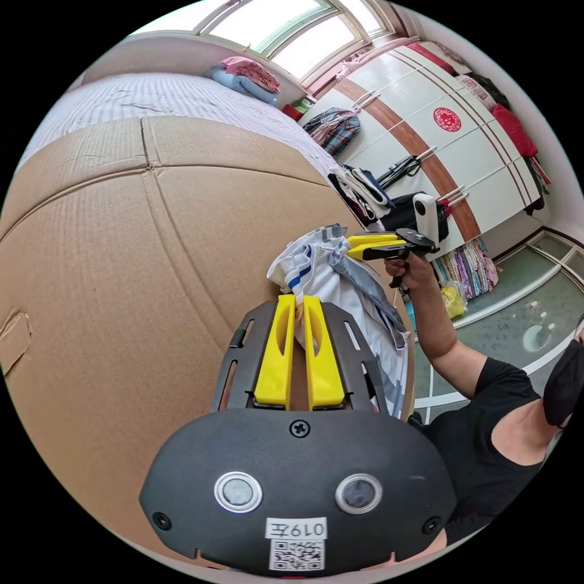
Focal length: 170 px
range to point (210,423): 0.045 metres.
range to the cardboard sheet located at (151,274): 0.153 metres.
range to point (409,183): 1.616 metres.
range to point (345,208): 0.719 metres.
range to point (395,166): 1.574 metres.
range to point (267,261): 0.275 metres.
